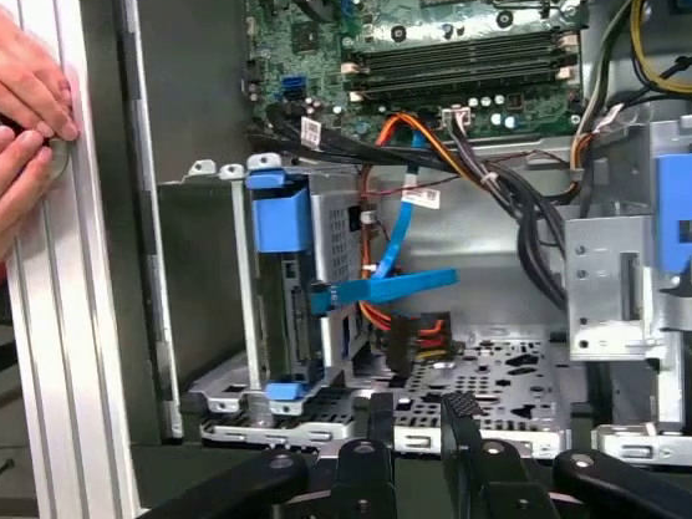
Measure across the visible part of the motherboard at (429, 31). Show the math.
Physical size ~ 24.1 cm
Opposite edges: (248, 31), (578, 31)
Apparent size = 578 - 248 = 330 px
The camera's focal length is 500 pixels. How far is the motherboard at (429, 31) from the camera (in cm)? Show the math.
Depth = focal length * physical size / apparent size = 500 * 24.1 / 330 = 36.5 cm
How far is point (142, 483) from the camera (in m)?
0.254
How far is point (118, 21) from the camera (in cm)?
23.6
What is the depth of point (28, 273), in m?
0.480
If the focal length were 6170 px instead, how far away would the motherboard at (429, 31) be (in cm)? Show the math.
Depth = focal length * physical size / apparent size = 6170 * 24.1 / 330 = 450.6 cm
